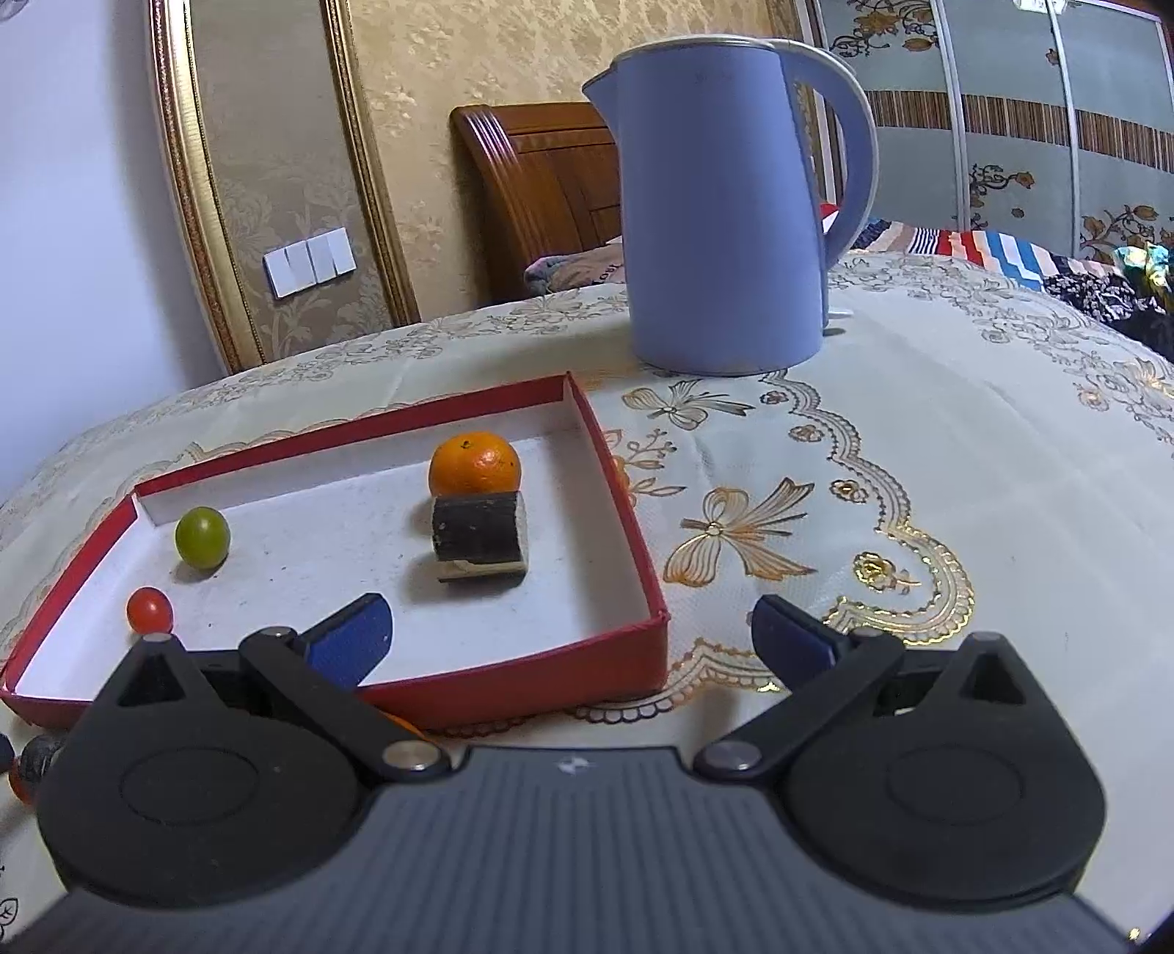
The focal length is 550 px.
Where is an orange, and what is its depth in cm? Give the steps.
Position in the image: (478, 461)
Edge pixels: (430, 465), (518, 460)
Span in pixels = √((518 − 430)² + (465 − 460)²) = 88 px
Real span ≈ 4.0 cm
Distance = focal length × real span / span in pixels = 550 × 4.0 / 88 = 25.0 cm
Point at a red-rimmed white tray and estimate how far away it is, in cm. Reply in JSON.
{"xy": [328, 511], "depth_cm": 28.3}
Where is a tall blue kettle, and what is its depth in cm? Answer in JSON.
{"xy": [727, 249], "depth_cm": 32.0}
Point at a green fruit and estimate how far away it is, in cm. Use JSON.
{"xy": [202, 531], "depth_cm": 24.3}
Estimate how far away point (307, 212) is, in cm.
86.4
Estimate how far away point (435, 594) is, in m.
0.214
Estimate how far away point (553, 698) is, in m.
0.152
